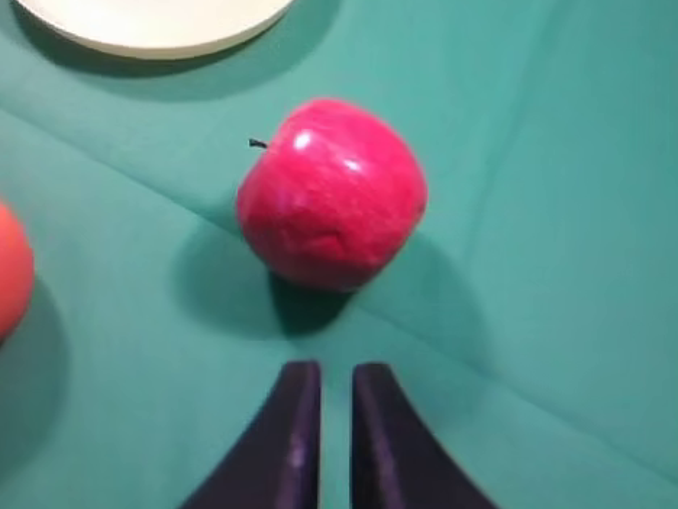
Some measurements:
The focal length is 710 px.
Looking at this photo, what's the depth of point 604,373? Maybe 0.328 m.
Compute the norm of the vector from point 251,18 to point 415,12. Around 0.096 m, point to point.
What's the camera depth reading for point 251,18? 0.390 m.
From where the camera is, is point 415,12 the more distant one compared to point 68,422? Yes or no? yes
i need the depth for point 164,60 It's about 0.380 m away.
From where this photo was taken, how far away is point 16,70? Point 16,70 sits about 0.369 m away.
